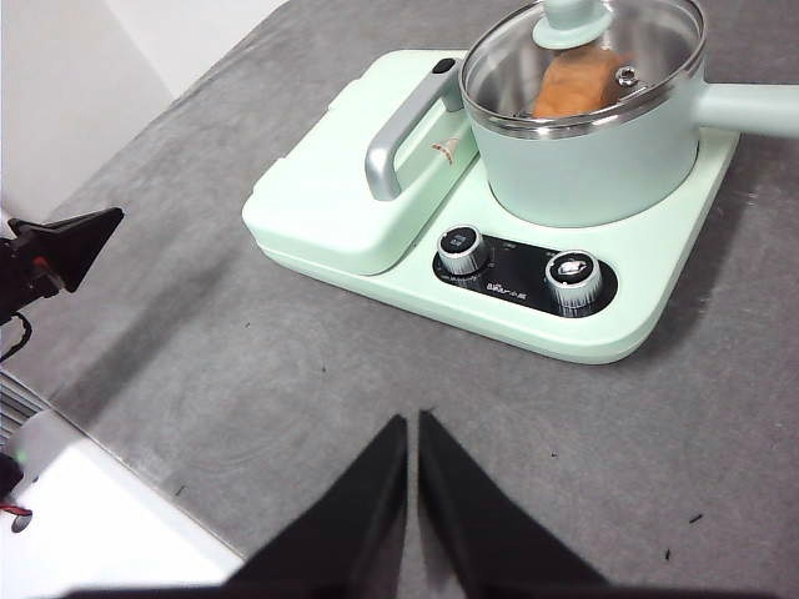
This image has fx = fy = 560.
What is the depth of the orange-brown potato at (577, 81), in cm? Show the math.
True size ~ 4.7 cm
Edges: (542, 81), (614, 81)
Size in the image = 614 - 542 = 72 px
Depth = focal length * true size / size in the image = 560 * 4.7 / 72 = 36.6 cm
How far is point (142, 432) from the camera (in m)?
0.493
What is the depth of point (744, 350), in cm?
36.2
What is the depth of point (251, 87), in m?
0.853
